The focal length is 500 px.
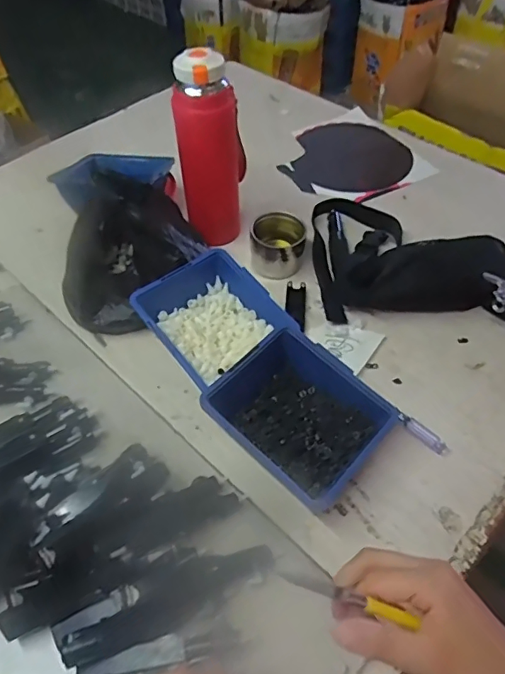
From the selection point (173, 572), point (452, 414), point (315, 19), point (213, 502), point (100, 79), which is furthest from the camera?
point (100, 79)

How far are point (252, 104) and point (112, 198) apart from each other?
412 mm

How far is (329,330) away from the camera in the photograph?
1.807 feet

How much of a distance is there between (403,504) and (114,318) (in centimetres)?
34.2

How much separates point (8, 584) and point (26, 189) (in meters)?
0.53

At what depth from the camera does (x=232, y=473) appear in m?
0.46

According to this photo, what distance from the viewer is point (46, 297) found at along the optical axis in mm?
590

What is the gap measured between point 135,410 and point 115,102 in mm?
2224

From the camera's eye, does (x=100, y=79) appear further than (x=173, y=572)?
Yes

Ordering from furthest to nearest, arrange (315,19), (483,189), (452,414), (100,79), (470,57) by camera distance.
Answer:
(100,79), (315,19), (470,57), (483,189), (452,414)

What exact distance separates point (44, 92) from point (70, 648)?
2283 millimetres

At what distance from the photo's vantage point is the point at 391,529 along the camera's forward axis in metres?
0.43

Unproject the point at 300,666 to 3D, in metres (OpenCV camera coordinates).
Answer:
(0.036, 0.248, 0.375)

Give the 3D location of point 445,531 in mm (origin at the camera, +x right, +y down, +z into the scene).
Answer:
(164, 165, 423)

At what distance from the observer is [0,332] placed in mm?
560

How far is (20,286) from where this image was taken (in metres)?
0.61

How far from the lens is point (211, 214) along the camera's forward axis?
0.59 metres

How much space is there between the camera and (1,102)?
154.7 cm

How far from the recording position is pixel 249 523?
1.419 ft

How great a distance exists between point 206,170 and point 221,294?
13.7 cm

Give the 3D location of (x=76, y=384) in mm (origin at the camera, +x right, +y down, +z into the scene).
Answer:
(-187, 50, 529)

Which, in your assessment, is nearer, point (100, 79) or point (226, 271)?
point (226, 271)
